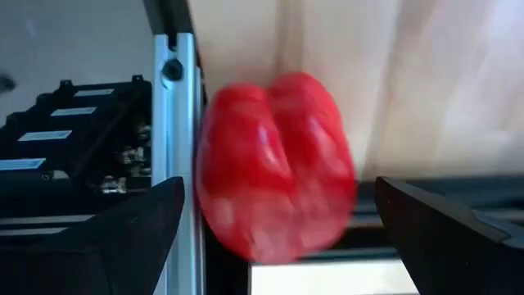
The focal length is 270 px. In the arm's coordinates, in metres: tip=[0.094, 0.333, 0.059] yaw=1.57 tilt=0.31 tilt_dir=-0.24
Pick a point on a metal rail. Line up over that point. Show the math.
Metal rail: pixel (182, 123)
Going straight down, the gripper lands at: (288, 193)
Offset right in the picture ≈ -0.054 m
Offset up in the picture ≈ 0.009 m
Picture right, in the arm's axes = (cos(yaw), sin(yaw)) = (cos(1.57), sin(1.57)) = (0.001, 1.000)
Picture up, in the arm's axes = (-sin(yaw), cos(yaw)) = (-1.000, 0.001)
Move = offset right × picture right + offset up × picture up = -0.054 × (0.001, 1.000) + 0.009 × (-1.000, 0.001) = (-0.009, -0.054) m
Target = tip + move = (0.094, 0.333) + (-0.009, -0.054) = (0.085, 0.279) m
Distance to move = √((-0.009)² + (-0.054)²) = 0.055 m
Already lined up (within 0.02 m)? 0.055 ≥ 0.02, so no
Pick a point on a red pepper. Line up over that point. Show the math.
Red pepper: pixel (273, 164)
Going straight down, the gripper lands at: (288, 193)
Offset right in the picture ≈ -0.006 m
Offset up in the picture ≈ 0.014 m
Picture right, in the arm's axes = (cos(yaw), sin(yaw)) = (cos(1.57), sin(1.57)) = (0.001, 1.000)
Picture up, in the arm's axes = (-sin(yaw), cos(yaw)) = (-1.000, 0.001)
Move = offset right × picture right + offset up × picture up = -0.006 × (0.001, 1.000) + 0.014 × (-1.000, 0.001) = (-0.014, -0.006) m
Target = tip + move = (0.094, 0.333) + (-0.014, -0.006) = (0.080, 0.327) m
Distance to move = √((-0.014)² + (-0.006)²) = 0.015 m
Already lined up (within 0.02 m)? 0.015 < 0.02, so yes
